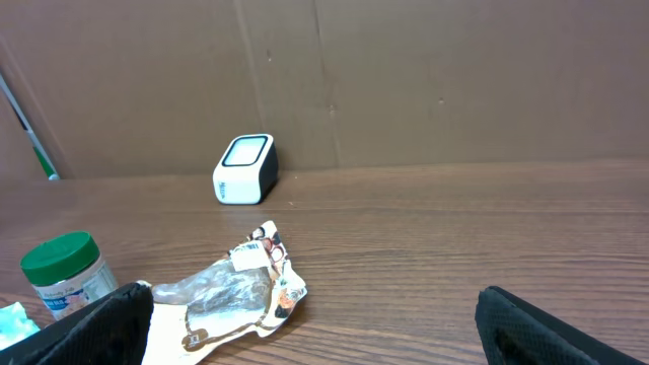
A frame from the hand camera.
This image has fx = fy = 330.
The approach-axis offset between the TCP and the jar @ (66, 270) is 20 centimetres.
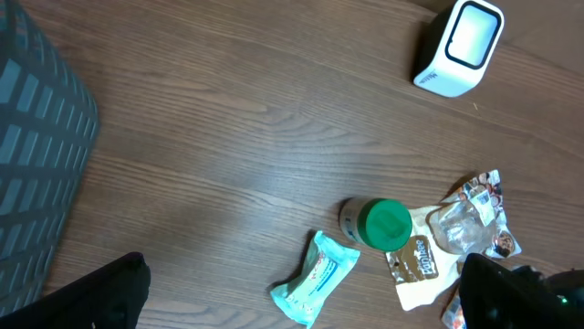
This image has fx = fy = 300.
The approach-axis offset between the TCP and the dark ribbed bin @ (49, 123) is 17 centimetres.
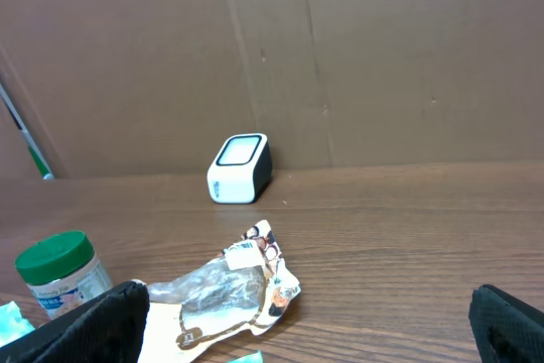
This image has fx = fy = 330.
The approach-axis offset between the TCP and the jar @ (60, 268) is 20 centimetres.
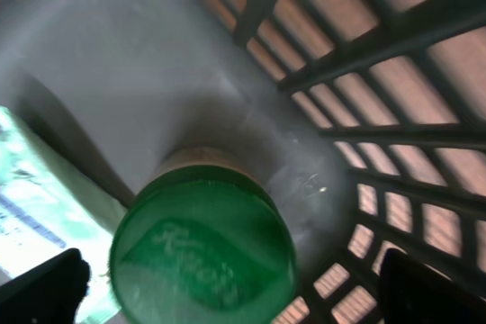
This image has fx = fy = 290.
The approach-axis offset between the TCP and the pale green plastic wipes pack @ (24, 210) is 6 centimetres.
